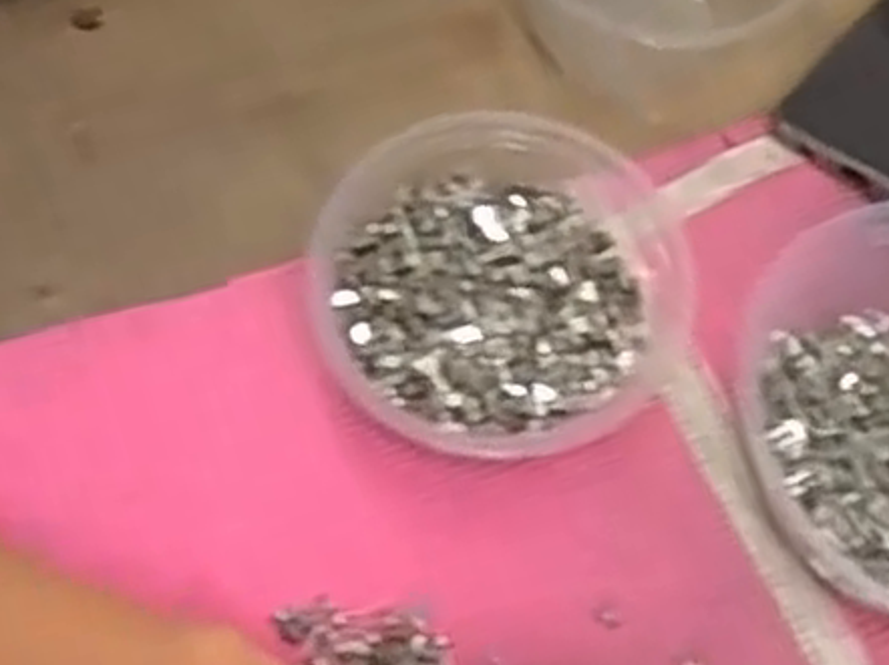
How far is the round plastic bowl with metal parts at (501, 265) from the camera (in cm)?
46.1
